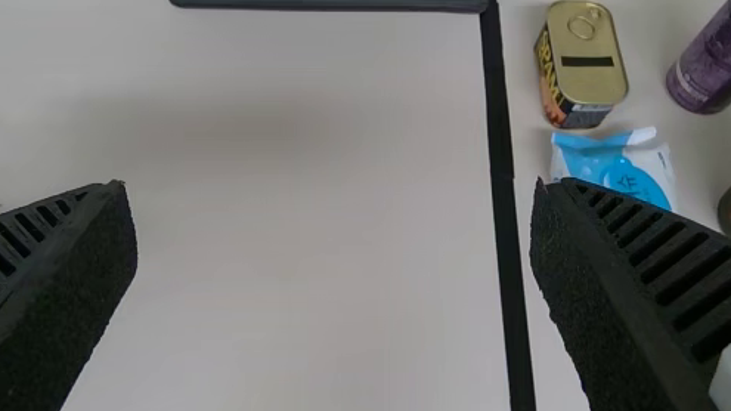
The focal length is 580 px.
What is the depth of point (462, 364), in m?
0.412
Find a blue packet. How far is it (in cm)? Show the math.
Location: (628, 163)
Endpoints: (551, 169), (672, 169)
Apparent size = 672 - 551 = 121 px
Physical size ~ 8.5 cm
Distance from the camera = focal length * physical size / apparent size = 580 * 8.5 / 121 = 40.7 cm
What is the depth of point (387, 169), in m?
0.475
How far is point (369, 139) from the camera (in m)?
0.486
